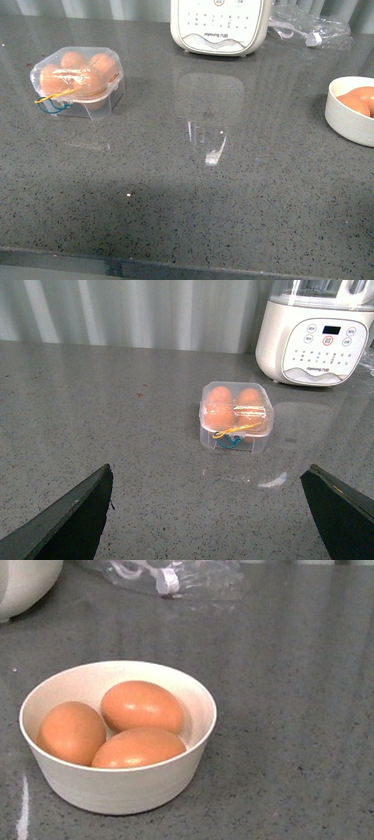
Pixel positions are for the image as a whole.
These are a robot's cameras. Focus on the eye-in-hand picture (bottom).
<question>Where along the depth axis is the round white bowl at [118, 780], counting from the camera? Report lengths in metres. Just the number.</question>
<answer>0.260</answer>
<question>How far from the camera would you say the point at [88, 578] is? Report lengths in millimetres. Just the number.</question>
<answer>650</answer>
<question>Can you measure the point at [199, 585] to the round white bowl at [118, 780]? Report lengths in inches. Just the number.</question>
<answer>14.9</answer>
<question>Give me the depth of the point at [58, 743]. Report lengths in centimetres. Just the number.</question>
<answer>28.4</answer>
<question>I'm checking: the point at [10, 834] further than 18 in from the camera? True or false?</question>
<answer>False</answer>
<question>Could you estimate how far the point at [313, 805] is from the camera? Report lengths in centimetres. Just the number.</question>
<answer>30.4</answer>
